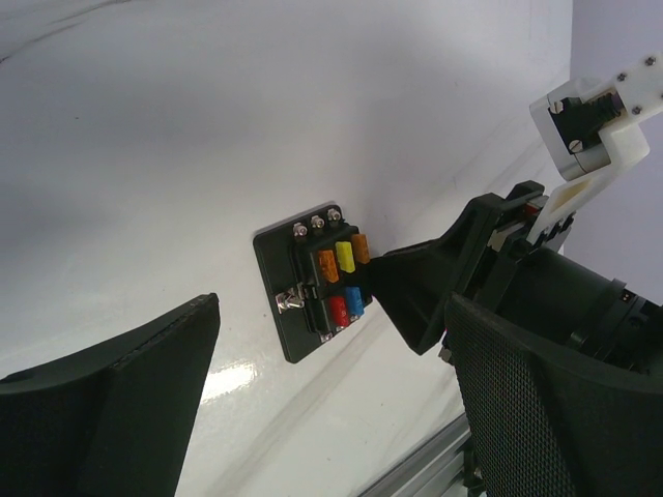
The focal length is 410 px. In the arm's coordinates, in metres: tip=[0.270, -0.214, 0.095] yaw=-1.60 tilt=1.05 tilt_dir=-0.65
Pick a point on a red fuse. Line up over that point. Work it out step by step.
Red fuse: at (337, 302)
Where the gripper would land: (204, 275)
Gap right in the image ≈ 0.070 m
Gap up in the image ≈ -0.021 m
Image right, in the arm's axes = (cos(yaw), sin(yaw)) = (cos(-1.60), sin(-1.60)) = (-0.029, -1.000)
Image up, in the arm's axes = (-sin(yaw), cos(yaw)) = (1.000, -0.029)
Move = gap right × image right + gap up × image up = 0.070 × (-0.029, -1.000) + (-0.021) × (1.000, -0.029) = (-0.023, -0.069) m
Goal = tip + move = (0.270, -0.214) + (-0.023, -0.069) = (0.247, -0.283) m
Distance to move = √((-0.023)² + (-0.069)²) = 0.073 m
Lined up before moving (within 0.02 m)? 0.073 ≥ 0.02, so no
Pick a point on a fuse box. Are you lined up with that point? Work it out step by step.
Fuse box: at (314, 256)
Where the gripper would land: (204, 275)
Gap right in the image ≈ 0.058 m
Gap up in the image ≈ 0.008 m
Image right, in the arm's axes = (cos(yaw), sin(yaw)) = (cos(-1.60), sin(-1.60)) = (-0.029, -1.000)
Image up, in the arm's axes = (-sin(yaw), cos(yaw)) = (1.000, -0.029)
Move = gap right × image right + gap up × image up = 0.058 × (-0.029, -1.000) + 0.008 × (1.000, -0.029) = (0.006, -0.058) m
Goal = tip + move = (0.270, -0.214) + (0.006, -0.058) = (0.276, -0.272) m
Distance to move = √(0.006² + (-0.058)²) = 0.058 m
Lined up (within 0.02 m)? 0.058 ≥ 0.02, so no
